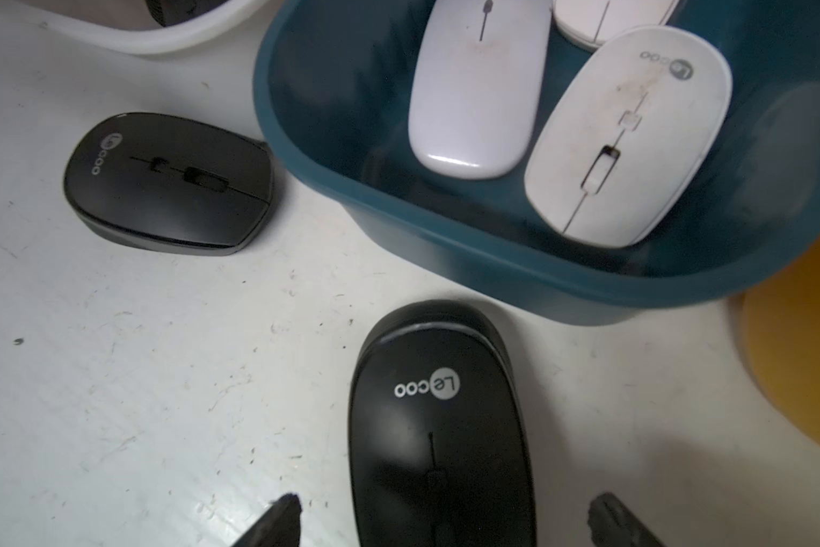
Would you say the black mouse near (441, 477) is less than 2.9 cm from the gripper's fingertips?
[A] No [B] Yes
B
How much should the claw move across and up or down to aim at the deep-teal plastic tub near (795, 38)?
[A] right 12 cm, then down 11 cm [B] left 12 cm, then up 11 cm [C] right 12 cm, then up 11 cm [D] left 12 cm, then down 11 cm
C
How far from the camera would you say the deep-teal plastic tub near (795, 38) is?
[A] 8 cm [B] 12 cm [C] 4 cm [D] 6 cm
B
